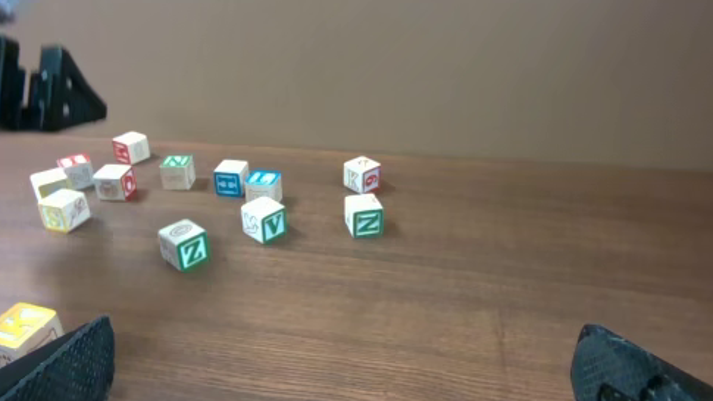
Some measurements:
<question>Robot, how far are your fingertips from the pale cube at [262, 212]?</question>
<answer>roughly 35.5 centimeters</answer>
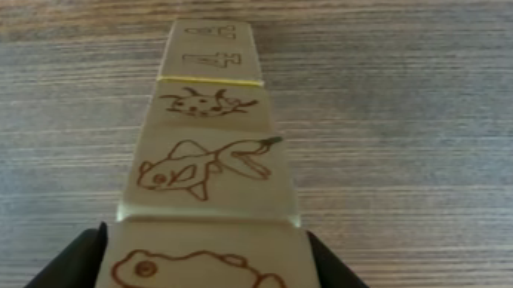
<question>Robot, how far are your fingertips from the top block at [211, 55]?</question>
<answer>roughly 6.8 centimeters</answer>
